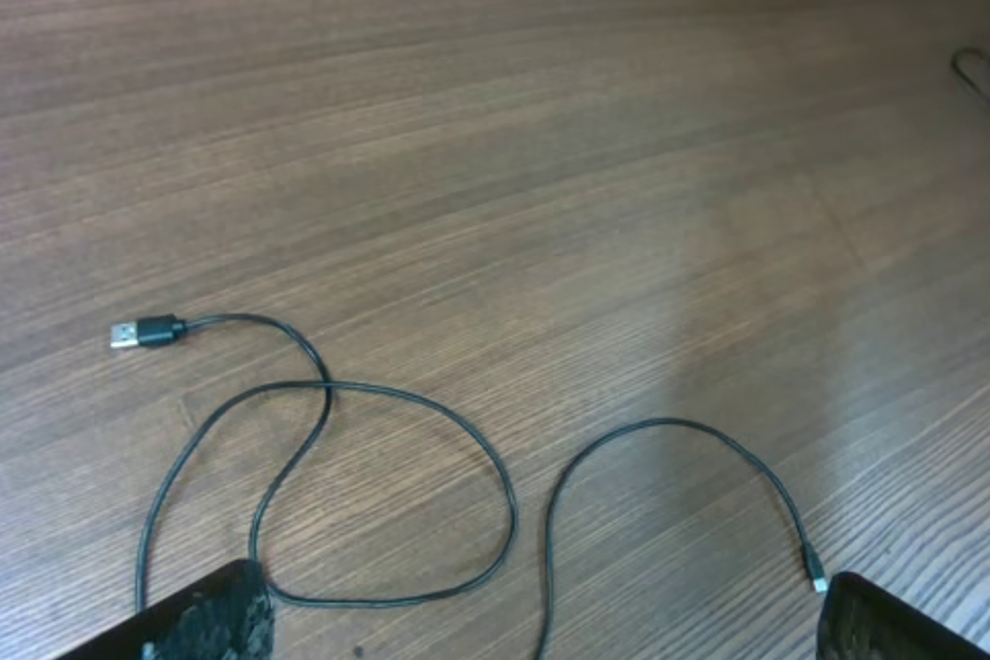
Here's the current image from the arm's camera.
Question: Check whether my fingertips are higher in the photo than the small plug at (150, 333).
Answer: No

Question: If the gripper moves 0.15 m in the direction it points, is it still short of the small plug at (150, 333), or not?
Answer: Yes

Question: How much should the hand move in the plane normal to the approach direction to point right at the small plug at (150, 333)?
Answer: 0.202 m left, then 0.059 m down

